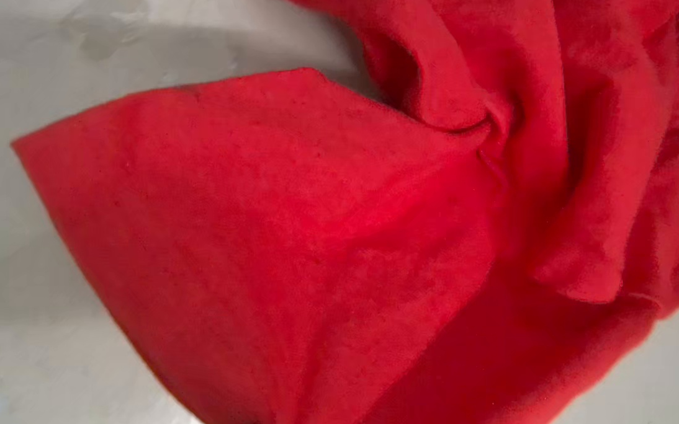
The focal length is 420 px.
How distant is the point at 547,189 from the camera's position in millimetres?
210

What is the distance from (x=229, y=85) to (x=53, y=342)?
0.416ft

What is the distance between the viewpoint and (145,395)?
16.9 cm

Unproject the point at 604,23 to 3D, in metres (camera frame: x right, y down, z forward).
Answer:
(0.111, -0.076, 0.203)

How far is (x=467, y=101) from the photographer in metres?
0.192

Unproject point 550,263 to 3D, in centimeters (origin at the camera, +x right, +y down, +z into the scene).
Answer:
(8.9, 2.1, 20.2)

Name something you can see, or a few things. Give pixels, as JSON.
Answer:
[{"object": "crumpled red t-shirt", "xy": [305, 236]}]

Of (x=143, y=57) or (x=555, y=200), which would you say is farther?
(x=555, y=200)

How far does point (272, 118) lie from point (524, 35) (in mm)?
110

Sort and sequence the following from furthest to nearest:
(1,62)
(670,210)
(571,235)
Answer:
(670,210) > (571,235) > (1,62)

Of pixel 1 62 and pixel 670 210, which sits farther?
pixel 670 210

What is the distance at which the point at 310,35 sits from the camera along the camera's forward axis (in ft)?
0.650

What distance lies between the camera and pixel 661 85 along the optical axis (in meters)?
0.222

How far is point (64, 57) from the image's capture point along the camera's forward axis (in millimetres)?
162

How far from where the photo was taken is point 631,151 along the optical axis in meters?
0.202

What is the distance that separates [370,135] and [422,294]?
7.0 centimetres

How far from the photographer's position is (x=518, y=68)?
193 millimetres
